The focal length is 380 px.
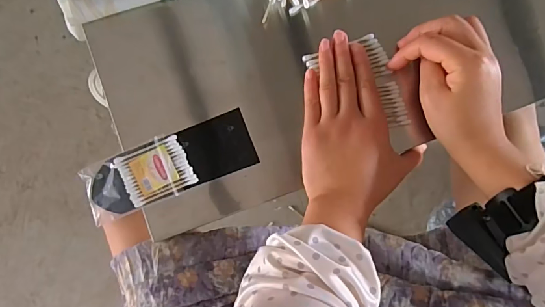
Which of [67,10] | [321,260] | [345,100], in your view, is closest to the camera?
[321,260]

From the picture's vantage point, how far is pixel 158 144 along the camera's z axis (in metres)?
0.388

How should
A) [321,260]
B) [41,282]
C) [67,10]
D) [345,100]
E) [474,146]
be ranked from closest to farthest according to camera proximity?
1. [321,260]
2. [474,146]
3. [345,100]
4. [67,10]
5. [41,282]

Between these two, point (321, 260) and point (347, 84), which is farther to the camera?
point (347, 84)

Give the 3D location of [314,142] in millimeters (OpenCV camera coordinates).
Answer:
(39, -10, 356)

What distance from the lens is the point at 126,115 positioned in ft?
1.322

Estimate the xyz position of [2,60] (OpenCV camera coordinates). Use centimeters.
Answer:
(-72.2, -24.7, 97.1)

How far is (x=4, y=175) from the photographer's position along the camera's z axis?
37.04 inches

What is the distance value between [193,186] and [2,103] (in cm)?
86.8

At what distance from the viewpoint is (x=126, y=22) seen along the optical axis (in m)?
0.410

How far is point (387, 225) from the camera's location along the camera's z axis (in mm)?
865

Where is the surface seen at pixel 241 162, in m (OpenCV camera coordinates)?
(-0.032, 0.010, 0.383)

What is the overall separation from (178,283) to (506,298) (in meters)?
0.304

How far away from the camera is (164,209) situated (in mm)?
387

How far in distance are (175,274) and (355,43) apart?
0.972 ft

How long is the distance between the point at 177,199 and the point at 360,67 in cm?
22.4

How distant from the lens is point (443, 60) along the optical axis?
32.3cm

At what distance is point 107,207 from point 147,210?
0.044m

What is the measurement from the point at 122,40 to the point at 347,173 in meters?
0.281

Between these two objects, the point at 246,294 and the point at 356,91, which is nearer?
the point at 246,294

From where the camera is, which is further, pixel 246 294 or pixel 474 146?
pixel 474 146

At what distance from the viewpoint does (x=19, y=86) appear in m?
0.952

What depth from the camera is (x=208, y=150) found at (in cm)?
38.8
